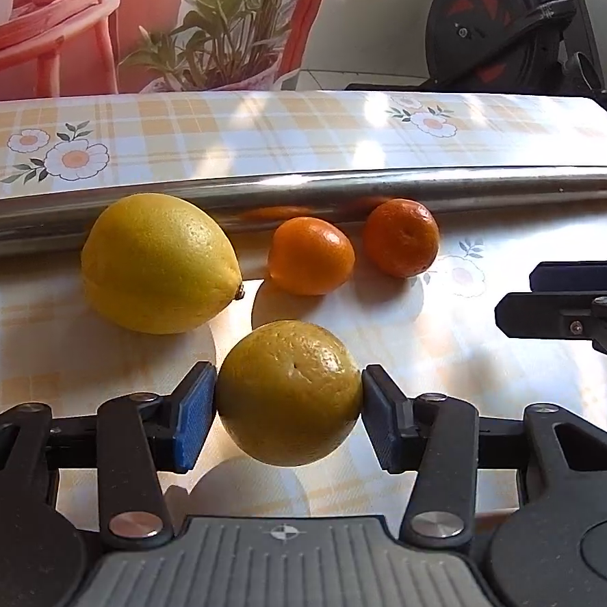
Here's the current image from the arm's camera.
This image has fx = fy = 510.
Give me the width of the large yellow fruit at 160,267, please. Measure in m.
The large yellow fruit at 160,267: about 0.060 meters.
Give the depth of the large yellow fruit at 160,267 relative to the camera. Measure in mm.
It's 178 millimeters away.
